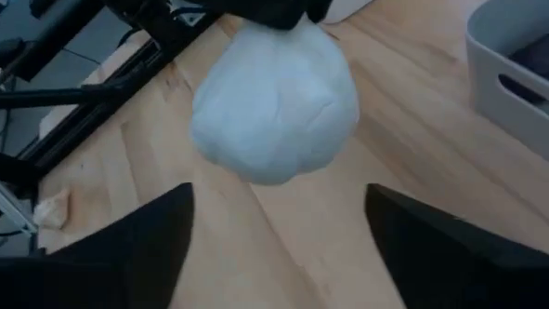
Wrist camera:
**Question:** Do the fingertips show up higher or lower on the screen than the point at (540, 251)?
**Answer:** higher

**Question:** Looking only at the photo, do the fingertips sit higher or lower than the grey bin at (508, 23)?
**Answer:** lower

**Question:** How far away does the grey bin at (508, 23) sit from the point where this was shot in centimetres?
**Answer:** 22.2

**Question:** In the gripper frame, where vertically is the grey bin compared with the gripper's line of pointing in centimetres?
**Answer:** up: 6.1

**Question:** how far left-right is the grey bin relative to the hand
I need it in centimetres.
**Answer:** right: 17.7

